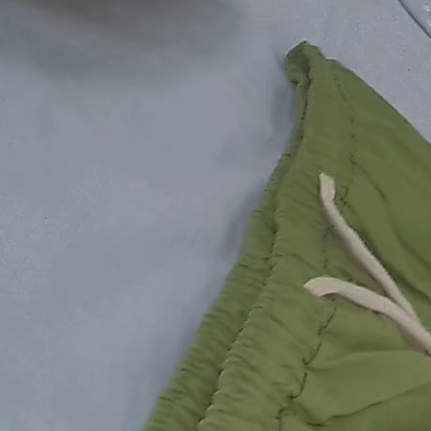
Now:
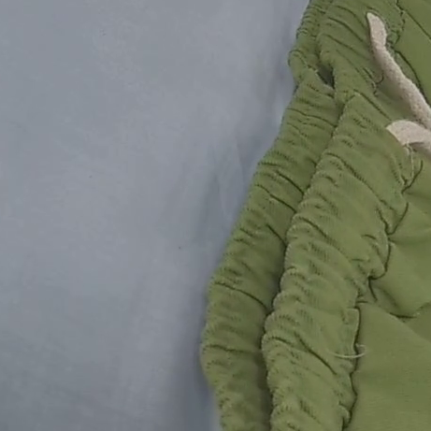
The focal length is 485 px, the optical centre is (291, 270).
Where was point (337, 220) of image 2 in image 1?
[261, 354]
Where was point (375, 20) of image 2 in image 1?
[326, 179]
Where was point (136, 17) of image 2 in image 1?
[137, 207]
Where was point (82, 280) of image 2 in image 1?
[93, 403]
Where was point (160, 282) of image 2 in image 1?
[145, 404]
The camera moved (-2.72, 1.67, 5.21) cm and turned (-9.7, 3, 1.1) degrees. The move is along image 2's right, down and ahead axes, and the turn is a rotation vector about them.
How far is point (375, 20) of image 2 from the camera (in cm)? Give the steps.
Same point in image 1: (326, 179)
Lens distortion: too large to triangulate
Estimated depth ≈ 16.6 cm
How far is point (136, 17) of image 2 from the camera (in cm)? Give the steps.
Same point in image 1: (137, 207)
Lens distortion: too large to triangulate
Estimated depth ≈ 12.3 cm
